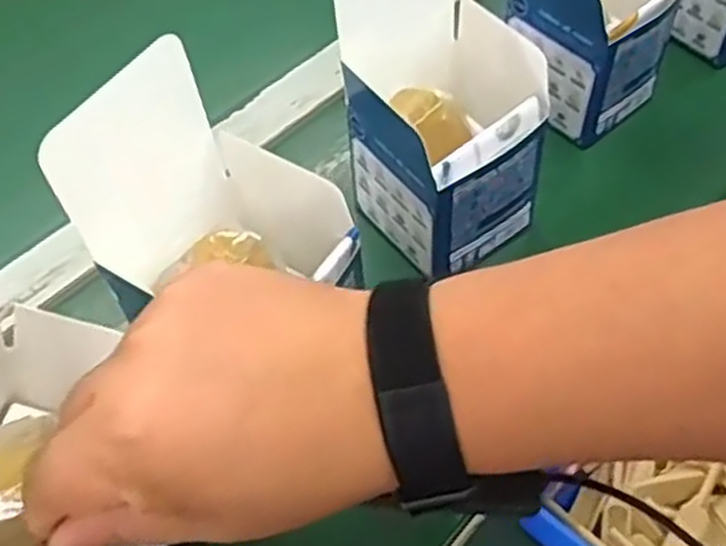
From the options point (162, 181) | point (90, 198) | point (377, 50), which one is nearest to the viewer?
point (90, 198)

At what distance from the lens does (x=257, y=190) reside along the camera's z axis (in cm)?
39.7

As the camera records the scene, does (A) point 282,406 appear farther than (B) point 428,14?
No

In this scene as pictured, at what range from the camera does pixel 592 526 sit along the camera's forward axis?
0.37 metres

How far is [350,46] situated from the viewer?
0.40 meters

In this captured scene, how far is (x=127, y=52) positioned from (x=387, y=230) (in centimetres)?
50.5

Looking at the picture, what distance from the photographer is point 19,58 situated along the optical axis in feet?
2.66

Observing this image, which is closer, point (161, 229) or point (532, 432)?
point (532, 432)

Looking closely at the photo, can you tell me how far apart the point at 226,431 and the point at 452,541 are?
18.2 centimetres

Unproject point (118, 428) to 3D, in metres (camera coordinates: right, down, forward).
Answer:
(-0.068, 0.043, 0.236)

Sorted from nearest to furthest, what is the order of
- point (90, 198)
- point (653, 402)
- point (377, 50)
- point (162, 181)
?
point (653, 402) → point (90, 198) → point (162, 181) → point (377, 50)

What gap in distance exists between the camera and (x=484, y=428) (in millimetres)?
248

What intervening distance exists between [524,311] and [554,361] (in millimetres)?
18

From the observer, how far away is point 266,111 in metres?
0.55

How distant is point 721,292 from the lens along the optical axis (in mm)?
225

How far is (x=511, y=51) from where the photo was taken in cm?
41.4

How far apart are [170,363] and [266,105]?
0.34 meters

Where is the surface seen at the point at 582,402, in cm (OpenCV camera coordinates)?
(6.6, 3.8, 23.8)

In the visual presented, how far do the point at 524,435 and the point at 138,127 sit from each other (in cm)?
20.4

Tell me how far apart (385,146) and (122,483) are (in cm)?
22.8

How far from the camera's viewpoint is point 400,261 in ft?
1.60

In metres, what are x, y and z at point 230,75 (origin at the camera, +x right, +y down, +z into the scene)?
(-0.150, -0.226, 0.909)
